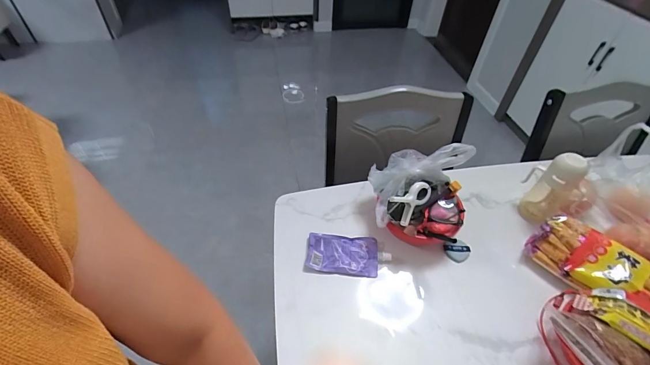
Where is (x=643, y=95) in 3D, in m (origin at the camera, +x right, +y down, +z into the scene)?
(0.915, -0.249, 0.950)

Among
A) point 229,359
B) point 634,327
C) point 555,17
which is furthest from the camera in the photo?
point 555,17

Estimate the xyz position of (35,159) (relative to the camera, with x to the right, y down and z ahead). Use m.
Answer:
(-0.162, -0.013, 0.185)

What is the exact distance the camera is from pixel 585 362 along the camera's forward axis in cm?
49.0

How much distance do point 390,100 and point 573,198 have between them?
1.512ft

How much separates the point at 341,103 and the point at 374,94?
0.08 meters

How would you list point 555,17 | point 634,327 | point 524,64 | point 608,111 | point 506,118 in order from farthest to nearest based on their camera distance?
1. point 506,118
2. point 524,64
3. point 555,17
4. point 608,111
5. point 634,327

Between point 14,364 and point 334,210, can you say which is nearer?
point 14,364

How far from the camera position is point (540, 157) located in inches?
38.96

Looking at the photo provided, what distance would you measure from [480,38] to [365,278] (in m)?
2.50

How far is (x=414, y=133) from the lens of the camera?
91.9 cm

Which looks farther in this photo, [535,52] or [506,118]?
[506,118]

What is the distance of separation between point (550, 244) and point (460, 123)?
384 mm

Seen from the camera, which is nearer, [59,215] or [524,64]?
[59,215]

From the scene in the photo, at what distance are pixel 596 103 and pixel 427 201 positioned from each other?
67.8 cm

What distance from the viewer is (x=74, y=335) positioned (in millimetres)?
196

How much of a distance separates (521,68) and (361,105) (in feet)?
5.83

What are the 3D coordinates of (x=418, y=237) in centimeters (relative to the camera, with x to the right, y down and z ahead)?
(18.5, 10.9, 65.3)

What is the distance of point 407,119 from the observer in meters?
0.89

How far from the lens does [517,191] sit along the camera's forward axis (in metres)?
0.82

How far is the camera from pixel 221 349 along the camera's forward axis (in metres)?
0.32

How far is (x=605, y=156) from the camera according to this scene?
0.71 metres

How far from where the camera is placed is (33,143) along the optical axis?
0.19 meters
